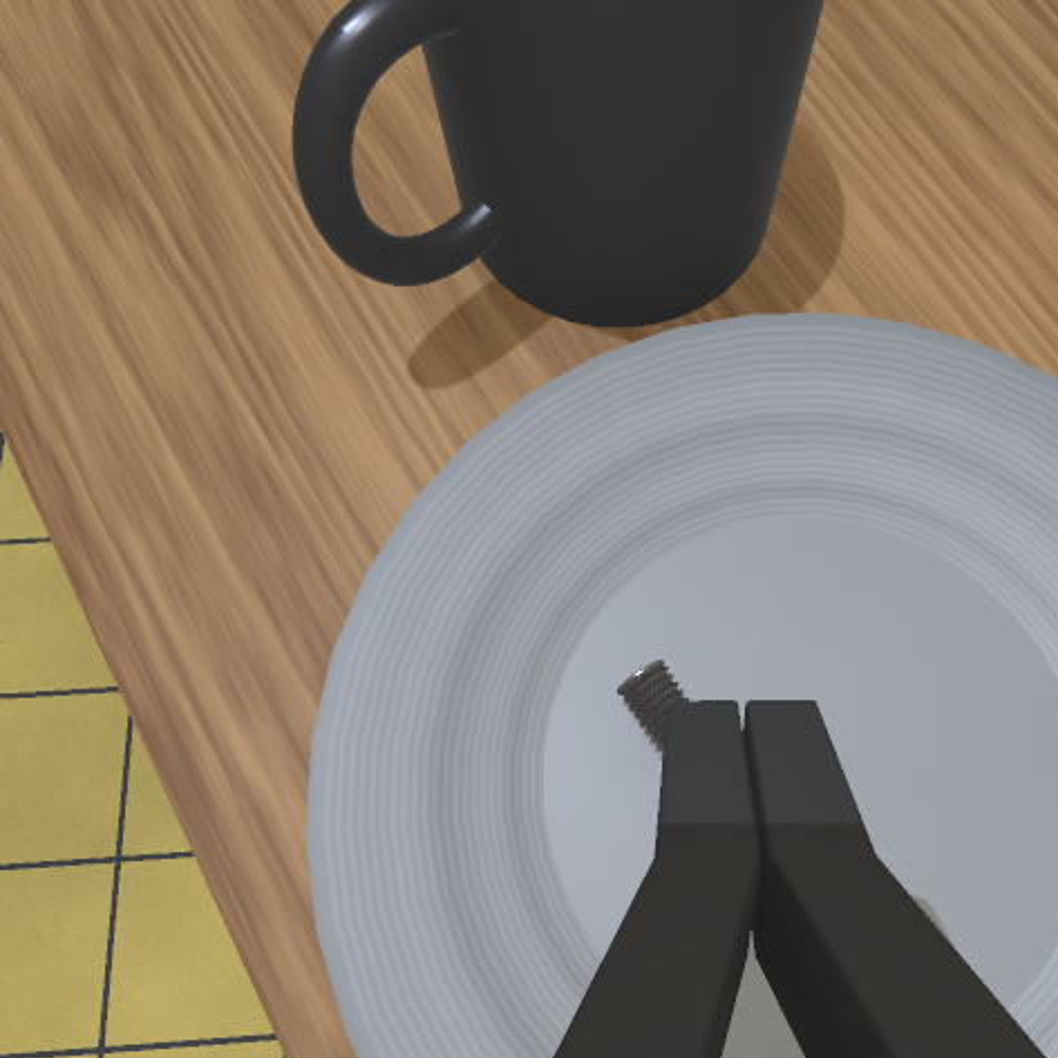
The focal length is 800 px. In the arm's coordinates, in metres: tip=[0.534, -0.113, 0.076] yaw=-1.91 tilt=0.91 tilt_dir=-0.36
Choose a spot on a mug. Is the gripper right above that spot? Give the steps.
Mug: at (571, 144)
Where the gripper would land if it went straight down: (694, 783)
Gap right in the picture ≈ -0.024 m
Gap up in the picture ≈ 0.114 m
Picture right, in the arm's axes = (cos(yaw), sin(yaw)) = (cos(-1.91), sin(-1.91)) = (-0.333, -0.943)
Picture up, in the arm's axes = (-sin(yaw), cos(yaw)) = (0.943, -0.333)
Move = gap right × picture right + gap up × picture up = -0.024 × (-0.333, -0.943) + 0.114 × (0.943, -0.333) = (0.115, -0.015) m
Goal = tip + move = (0.534, -0.113) + (0.115, -0.015) = (0.649, -0.128) m
Distance to move = √(0.115² + (-0.015)²) = 0.116 m
Lined up (within 0.02 m)? 0.116 ≥ 0.02, so no
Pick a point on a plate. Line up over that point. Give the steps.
Plate: at (945, 672)
Where the gripper would land if it went straight down: (694, 783)
Gap right in the picture ≈ 0.056 m
Gap up in the picture ≈ 0.025 m
Picture right, in the arm's axes = (cos(yaw), sin(yaw)) = (cos(-1.91), sin(-1.91)) = (-0.333, -0.943)
Picture up, in the arm's axes = (-sin(yaw), cos(yaw)) = (0.943, -0.333)
Move = gap right × picture right + gap up × picture up = 0.056 × (-0.333, -0.943) + 0.025 × (0.943, -0.333) = (0.005, -0.061) m
Goal = tip + move = (0.534, -0.113) + (0.005, -0.061) = (0.539, -0.174) m
Distance to move = √(0.005² + (-0.061)²) = 0.061 m
Lined up before moving (within 0.02 m)? 0.061 ≥ 0.02, so no
